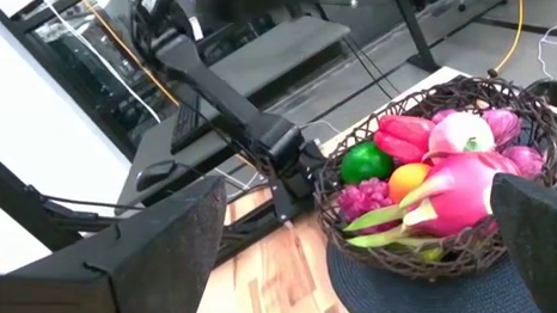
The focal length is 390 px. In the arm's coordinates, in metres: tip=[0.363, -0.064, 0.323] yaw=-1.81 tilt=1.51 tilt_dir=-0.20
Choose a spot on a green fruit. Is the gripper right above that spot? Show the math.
Green fruit: at (366, 163)
Spot straight below the gripper: below the image
Gap right in the image ≈ -0.062 m
Gap up in the image ≈ 0.368 m
Image right, in the arm's axes = (cos(yaw), sin(yaw)) = (cos(-1.81), sin(-1.81)) = (-0.237, -0.972)
Image up, in the arm's axes = (-sin(yaw), cos(yaw)) = (0.972, -0.237)
Move = gap right × image right + gap up × image up = -0.062 × (-0.237, -0.972) + 0.368 × (0.972, -0.237) = (0.372, -0.027) m
Target = tip + move = (0.363, -0.064) + (0.372, -0.027) = (0.735, -0.091) m
Distance to move = √(0.372² + (-0.027)²) = 0.373 m
Lined up (within 0.02 m)? 0.373 ≥ 0.02, so no
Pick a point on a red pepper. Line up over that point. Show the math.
Red pepper: at (401, 136)
Spot straight below the gripper: below the image
Gap right in the image ≈ -0.004 m
Gap up in the image ≈ 0.359 m
Image right, in the arm's axes = (cos(yaw), sin(yaw)) = (cos(-1.81), sin(-1.81)) = (-0.237, -0.972)
Image up, in the arm's axes = (-sin(yaw), cos(yaw)) = (0.972, -0.237)
Move = gap right × image right + gap up × image up = -0.004 × (-0.237, -0.972) + 0.359 × (0.972, -0.237) = (0.350, -0.081) m
Target = tip + move = (0.363, -0.064) + (0.350, -0.081) = (0.713, -0.145) m
Distance to move = √(0.350² + (-0.081)²) = 0.359 m
Already lined up (within 0.02 m)? 0.359 ≥ 0.02, so no
